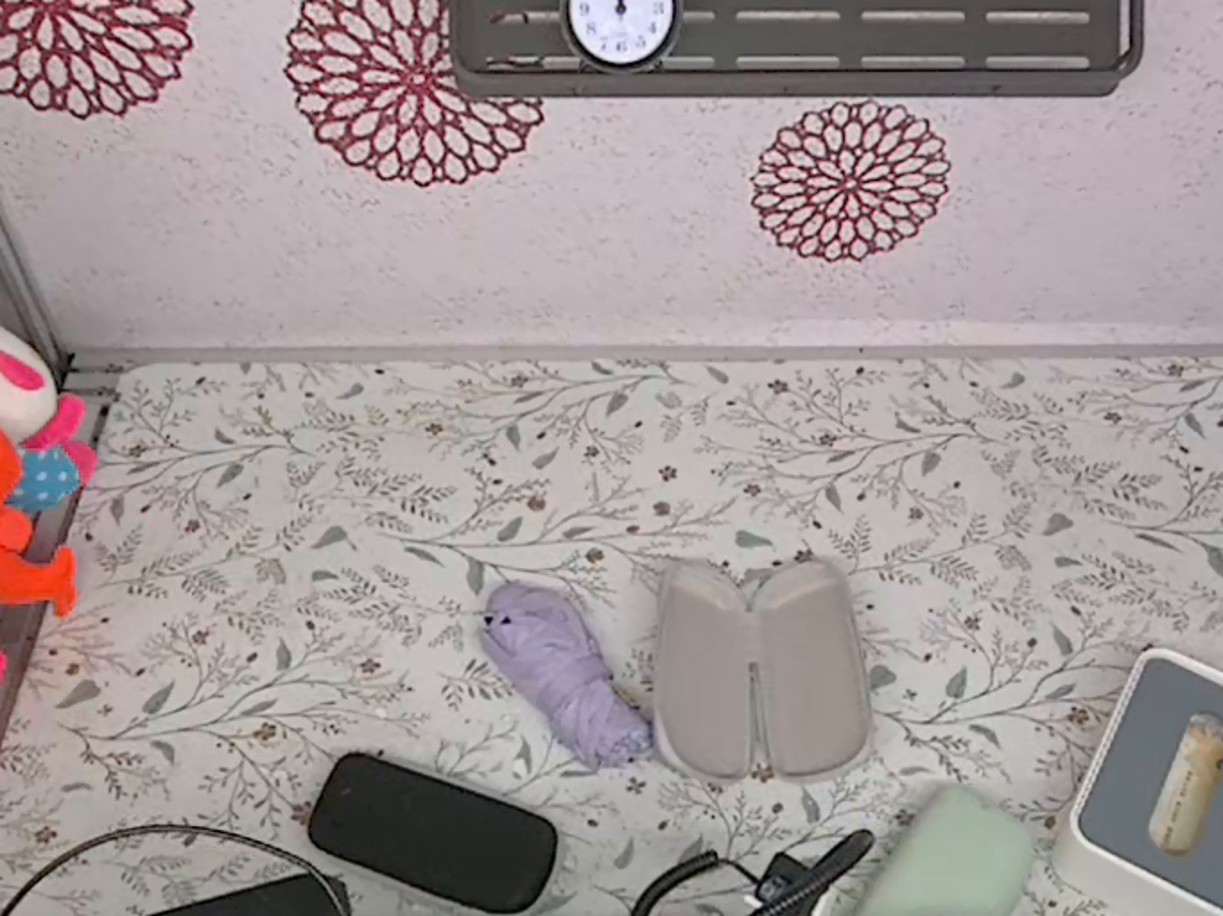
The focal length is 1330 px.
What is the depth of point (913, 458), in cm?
117.0
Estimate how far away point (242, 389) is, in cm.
122.2
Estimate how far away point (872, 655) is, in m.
1.039
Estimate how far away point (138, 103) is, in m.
1.077
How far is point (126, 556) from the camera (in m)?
1.097
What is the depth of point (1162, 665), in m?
0.968
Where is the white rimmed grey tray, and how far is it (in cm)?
(1186, 791), 94.2 cm
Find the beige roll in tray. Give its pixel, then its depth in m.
(1179, 812), 0.929 m
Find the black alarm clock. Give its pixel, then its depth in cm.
(623, 6), 91.9 cm
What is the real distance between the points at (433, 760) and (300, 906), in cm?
48.6
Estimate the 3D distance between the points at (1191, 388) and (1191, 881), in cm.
52.3
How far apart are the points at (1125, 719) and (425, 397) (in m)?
0.649
